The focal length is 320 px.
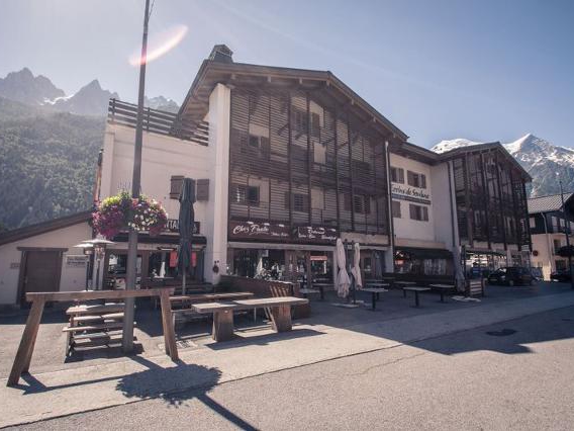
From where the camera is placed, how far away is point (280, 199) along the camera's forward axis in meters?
18.9

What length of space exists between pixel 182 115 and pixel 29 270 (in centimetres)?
1212

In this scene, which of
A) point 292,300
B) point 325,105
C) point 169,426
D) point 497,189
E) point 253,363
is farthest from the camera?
point 497,189

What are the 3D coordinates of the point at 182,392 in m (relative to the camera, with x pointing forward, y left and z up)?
(4.41, 1.46, -2.46)

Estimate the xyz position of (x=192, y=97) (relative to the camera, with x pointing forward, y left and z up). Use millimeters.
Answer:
(18762, 5634, 7022)

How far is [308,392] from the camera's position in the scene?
4.45 m

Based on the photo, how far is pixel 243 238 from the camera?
653 inches

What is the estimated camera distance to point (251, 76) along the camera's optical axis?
693 inches

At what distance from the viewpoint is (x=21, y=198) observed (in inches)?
2709

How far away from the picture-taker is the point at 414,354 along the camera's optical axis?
639 centimetres

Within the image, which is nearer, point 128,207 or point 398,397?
point 398,397

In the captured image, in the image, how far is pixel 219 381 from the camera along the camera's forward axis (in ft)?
15.6

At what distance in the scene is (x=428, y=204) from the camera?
28523mm

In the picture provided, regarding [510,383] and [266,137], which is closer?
[510,383]

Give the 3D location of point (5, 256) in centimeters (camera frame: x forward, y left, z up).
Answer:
(1345, 1220, -177)

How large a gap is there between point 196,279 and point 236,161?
6655 millimetres

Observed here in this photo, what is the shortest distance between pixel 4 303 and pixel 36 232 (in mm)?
3181

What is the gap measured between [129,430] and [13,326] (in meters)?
9.64

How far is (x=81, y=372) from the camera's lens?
16.7ft

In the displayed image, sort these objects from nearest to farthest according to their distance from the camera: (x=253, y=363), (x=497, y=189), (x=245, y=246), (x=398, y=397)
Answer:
(x=398, y=397)
(x=253, y=363)
(x=245, y=246)
(x=497, y=189)

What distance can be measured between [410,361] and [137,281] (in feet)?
44.9

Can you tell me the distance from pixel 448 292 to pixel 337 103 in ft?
46.0

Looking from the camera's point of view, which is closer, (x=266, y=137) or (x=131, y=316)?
(x=131, y=316)
